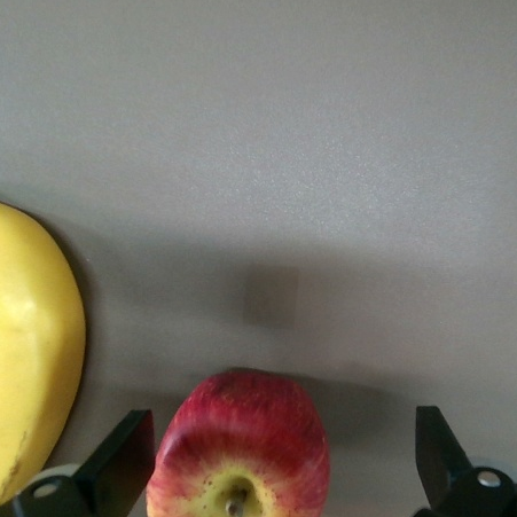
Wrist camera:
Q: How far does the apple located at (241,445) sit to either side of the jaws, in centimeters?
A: left 1.7
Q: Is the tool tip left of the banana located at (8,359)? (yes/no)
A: no
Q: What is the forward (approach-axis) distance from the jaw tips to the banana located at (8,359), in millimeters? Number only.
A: 10
